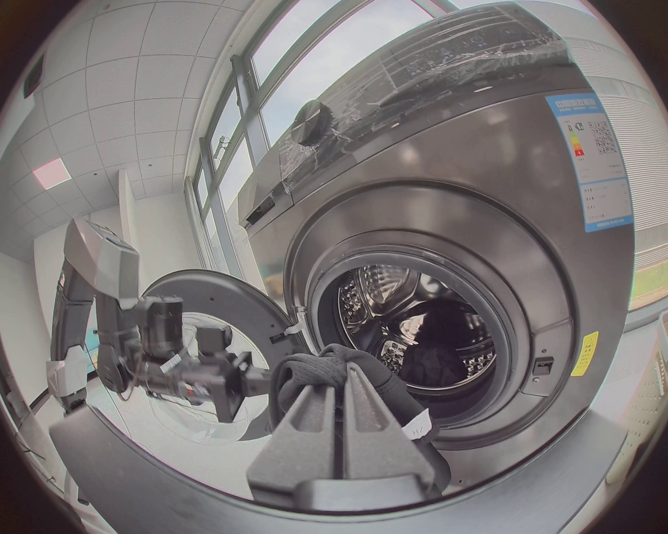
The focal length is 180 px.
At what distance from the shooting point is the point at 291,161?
22.4 centimetres

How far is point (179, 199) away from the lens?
2659 mm

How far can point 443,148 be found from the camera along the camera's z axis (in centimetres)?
11.9

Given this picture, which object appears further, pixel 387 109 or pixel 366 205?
pixel 366 205

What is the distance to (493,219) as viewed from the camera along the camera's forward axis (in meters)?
0.117

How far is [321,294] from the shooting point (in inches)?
11.40

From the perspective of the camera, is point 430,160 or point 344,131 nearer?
point 430,160

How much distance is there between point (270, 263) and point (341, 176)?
0.235 m

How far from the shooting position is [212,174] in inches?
83.35

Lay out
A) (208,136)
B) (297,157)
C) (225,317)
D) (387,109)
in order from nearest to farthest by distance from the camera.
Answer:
(387,109), (297,157), (225,317), (208,136)

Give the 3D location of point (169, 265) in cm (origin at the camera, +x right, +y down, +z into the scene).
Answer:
(-285.4, -4.2, 244.4)

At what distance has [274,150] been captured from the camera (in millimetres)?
256

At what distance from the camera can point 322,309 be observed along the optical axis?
325 millimetres

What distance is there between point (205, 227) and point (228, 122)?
1.915 meters

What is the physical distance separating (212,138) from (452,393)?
3.420 m

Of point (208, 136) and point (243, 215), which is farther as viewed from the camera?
point (208, 136)

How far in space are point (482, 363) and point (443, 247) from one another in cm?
42.9

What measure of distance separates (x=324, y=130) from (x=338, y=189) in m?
0.072

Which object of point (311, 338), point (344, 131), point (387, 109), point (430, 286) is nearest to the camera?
point (387, 109)

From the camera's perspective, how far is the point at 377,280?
55.6cm

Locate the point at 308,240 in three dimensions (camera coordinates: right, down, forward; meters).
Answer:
(-0.042, -0.041, 0.276)

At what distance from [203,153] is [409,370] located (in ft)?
10.974

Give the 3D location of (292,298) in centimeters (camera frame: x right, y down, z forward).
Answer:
(-8.8, 6.4, 36.2)
